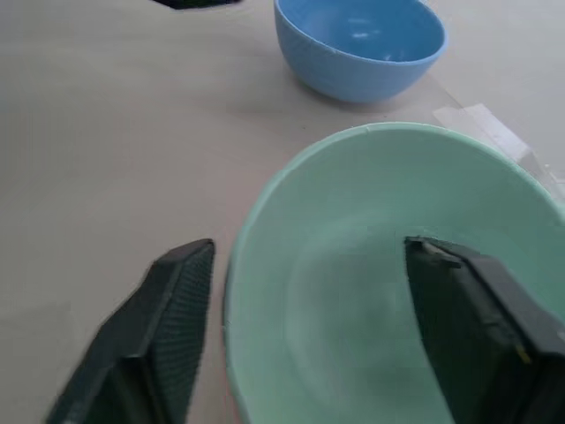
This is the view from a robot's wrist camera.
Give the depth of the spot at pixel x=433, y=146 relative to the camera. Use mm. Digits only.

123

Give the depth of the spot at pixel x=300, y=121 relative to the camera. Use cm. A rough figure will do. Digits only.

25

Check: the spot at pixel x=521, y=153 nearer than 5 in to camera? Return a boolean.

False

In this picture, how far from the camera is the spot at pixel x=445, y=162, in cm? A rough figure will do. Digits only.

13

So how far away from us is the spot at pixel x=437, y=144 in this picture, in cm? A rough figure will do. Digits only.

12

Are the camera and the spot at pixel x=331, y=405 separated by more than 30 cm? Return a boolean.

False

